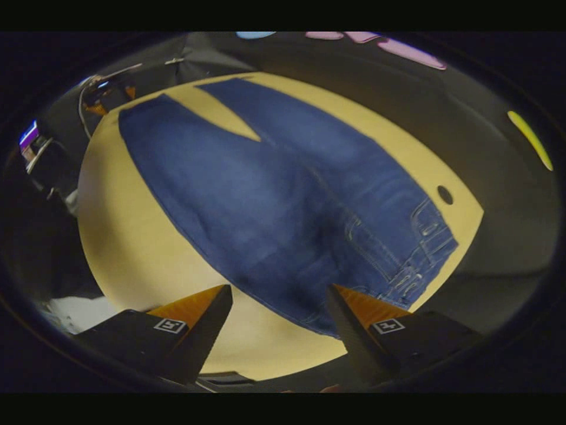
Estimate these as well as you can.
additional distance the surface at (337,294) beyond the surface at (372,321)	0.05 m
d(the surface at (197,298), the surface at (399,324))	0.14 m
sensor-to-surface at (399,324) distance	0.06 m
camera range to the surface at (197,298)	0.11 m
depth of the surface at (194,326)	0.07 m
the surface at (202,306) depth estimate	0.09 m
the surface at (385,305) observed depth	0.09 m
